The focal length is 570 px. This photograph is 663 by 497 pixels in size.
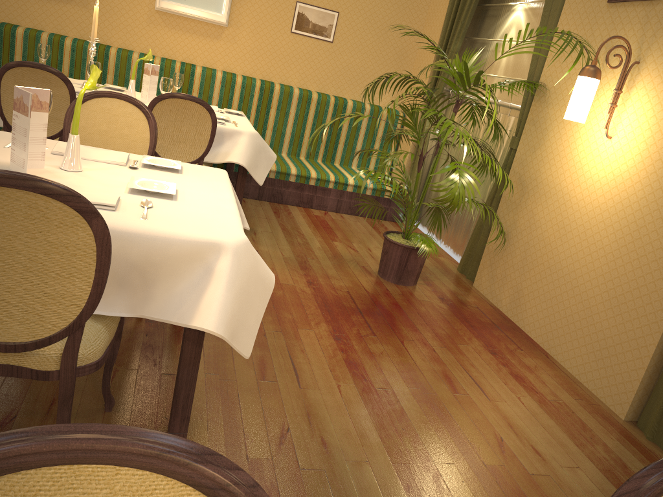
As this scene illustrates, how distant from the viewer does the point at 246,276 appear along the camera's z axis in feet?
5.76

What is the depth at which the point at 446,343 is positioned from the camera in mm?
3239

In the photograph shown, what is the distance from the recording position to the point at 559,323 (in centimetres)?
338

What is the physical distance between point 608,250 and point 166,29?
433 cm

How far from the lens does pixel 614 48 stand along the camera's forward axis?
118 inches

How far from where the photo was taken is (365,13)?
5.74 meters

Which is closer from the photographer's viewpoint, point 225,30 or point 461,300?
point 461,300

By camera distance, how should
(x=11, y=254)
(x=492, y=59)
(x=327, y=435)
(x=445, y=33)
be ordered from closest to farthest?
1. (x=11, y=254)
2. (x=327, y=435)
3. (x=492, y=59)
4. (x=445, y=33)

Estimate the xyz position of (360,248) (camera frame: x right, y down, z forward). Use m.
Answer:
(0.23, 0.00, 4.59)

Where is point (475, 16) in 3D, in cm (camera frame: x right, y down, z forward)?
(135, -217, 537)

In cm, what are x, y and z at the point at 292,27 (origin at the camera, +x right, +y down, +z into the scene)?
(-38, -216, 562)

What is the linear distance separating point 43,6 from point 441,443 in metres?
5.03

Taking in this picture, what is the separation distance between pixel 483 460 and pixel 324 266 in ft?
6.47

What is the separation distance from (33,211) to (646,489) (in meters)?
1.26

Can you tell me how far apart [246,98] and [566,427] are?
4.18 meters

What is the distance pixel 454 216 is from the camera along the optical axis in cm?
512

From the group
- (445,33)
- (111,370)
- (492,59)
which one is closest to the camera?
(111,370)

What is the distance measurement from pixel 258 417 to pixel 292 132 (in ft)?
13.3

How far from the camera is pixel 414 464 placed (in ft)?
7.02

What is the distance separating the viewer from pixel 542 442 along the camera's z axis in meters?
2.49

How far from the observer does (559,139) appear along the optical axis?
3604 mm

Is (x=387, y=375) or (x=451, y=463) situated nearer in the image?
(x=451, y=463)

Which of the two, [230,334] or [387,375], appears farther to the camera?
[387,375]
